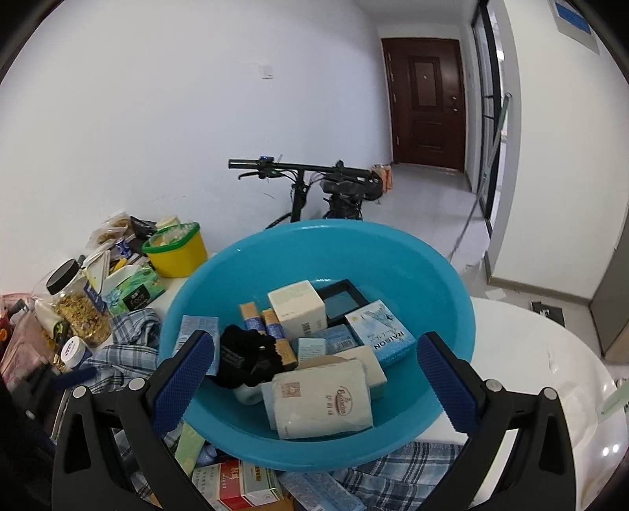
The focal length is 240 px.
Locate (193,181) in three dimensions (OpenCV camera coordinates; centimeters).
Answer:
(-46.4, -31.6, 81.7)

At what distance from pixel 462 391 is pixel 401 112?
405.6 cm

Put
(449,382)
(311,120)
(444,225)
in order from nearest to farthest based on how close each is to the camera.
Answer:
(449,382) < (311,120) < (444,225)

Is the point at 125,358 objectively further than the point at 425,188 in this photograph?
No

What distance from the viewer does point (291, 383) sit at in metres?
0.173

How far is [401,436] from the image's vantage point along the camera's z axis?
0.125 meters

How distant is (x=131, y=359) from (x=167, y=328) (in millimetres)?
150

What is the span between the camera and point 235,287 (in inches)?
13.85

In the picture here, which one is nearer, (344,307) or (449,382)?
(449,382)

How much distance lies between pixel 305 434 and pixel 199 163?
95.4cm

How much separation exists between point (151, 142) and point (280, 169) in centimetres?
47.3

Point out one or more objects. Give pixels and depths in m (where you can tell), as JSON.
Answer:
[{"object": "bicycle", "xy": [298, 194], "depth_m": 0.827}, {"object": "white tissue pack", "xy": [322, 397], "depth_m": 0.164}, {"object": "jar", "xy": [77, 303]}, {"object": "white table", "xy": [531, 354]}, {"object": "blue basin", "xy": [354, 252], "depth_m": 0.373}]

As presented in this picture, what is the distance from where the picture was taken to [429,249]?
0.293 m

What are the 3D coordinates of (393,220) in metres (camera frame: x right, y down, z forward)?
(0.744, -0.396, 2.136)

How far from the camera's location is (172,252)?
437mm

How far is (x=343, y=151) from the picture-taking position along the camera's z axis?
1.950 meters

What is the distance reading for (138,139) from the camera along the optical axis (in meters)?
0.559

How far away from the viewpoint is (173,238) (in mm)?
438
